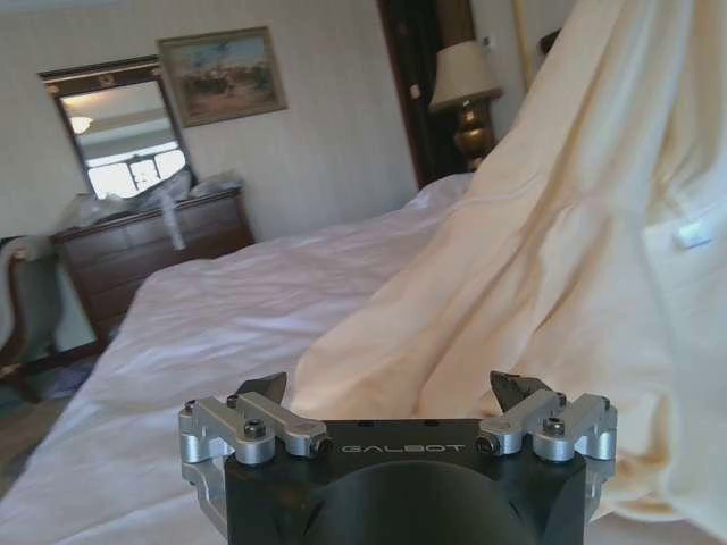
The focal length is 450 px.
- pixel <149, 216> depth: 287 cm
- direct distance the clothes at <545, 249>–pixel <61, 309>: 361 cm
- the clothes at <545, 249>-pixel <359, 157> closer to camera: the clothes at <545, 249>
